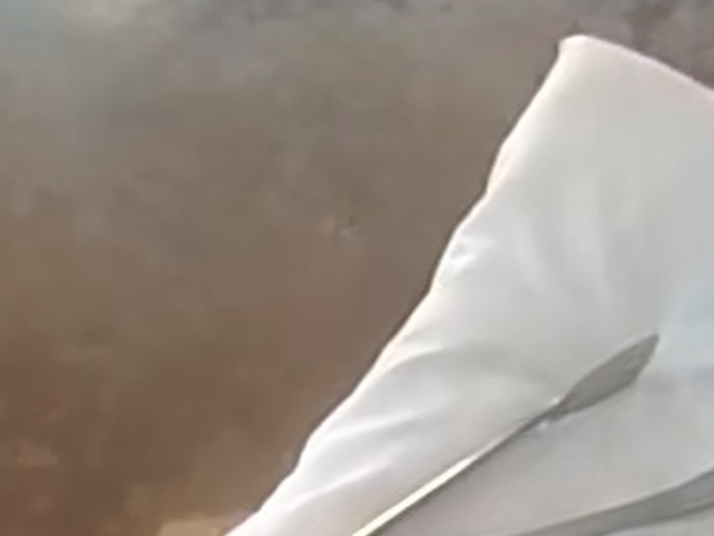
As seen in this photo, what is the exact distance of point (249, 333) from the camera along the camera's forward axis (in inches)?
74.31

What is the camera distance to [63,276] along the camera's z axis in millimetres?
1977

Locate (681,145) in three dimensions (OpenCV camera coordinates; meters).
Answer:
(0.178, -0.066, 0.749)

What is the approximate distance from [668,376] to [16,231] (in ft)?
4.995

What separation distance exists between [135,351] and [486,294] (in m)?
1.239

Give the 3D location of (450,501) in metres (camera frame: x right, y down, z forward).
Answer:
(0.043, 0.109, 0.608)

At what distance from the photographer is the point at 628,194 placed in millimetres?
733

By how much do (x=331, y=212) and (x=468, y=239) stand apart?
1.323 metres

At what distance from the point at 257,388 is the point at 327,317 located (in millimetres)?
158

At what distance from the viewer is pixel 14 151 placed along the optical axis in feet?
7.058

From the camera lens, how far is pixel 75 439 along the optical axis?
70.38 inches

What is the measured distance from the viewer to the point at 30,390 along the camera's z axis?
182.8 cm

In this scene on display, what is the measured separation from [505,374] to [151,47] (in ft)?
5.802

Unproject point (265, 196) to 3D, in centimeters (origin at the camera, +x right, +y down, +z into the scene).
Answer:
(-14.8, -11.2, 208.1)

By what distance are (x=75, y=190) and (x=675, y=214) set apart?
59.89 inches

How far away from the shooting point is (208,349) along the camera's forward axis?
1.872 m

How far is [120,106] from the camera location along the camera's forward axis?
2.240 meters

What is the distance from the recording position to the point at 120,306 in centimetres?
194.1

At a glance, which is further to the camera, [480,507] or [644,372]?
[644,372]
